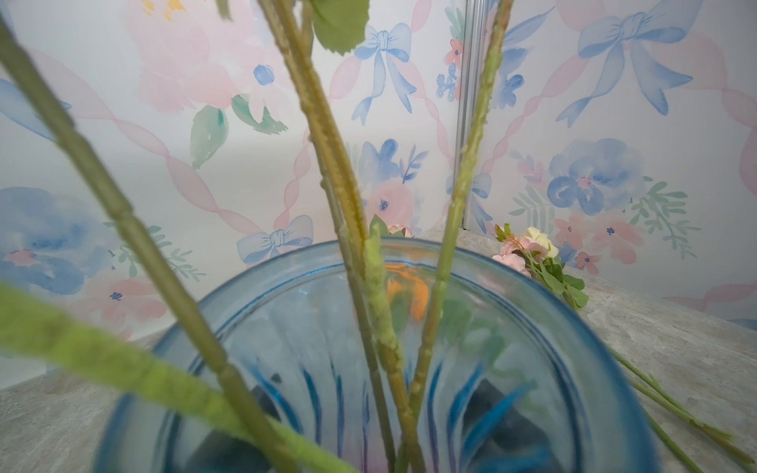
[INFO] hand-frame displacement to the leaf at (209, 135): 24.1cm to the left, 4.4cm up, 36.7cm forward
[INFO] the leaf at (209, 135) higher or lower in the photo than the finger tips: Higher
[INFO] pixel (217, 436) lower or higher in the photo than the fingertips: Lower
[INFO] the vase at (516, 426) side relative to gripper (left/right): Right
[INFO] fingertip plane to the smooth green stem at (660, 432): 8.0cm
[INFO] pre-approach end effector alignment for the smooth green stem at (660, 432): 26.8cm to the right, 16.7cm down
